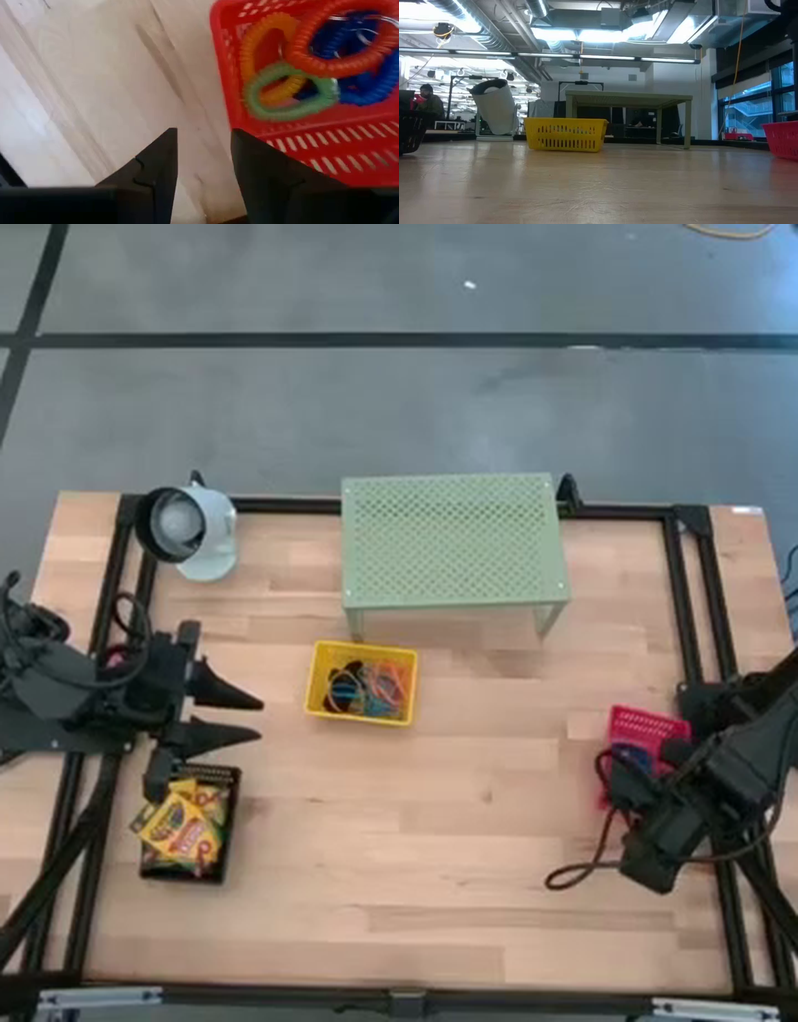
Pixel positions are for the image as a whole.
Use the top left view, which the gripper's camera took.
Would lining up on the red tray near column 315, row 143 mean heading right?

Yes.

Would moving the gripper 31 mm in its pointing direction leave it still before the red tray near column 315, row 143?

Yes.

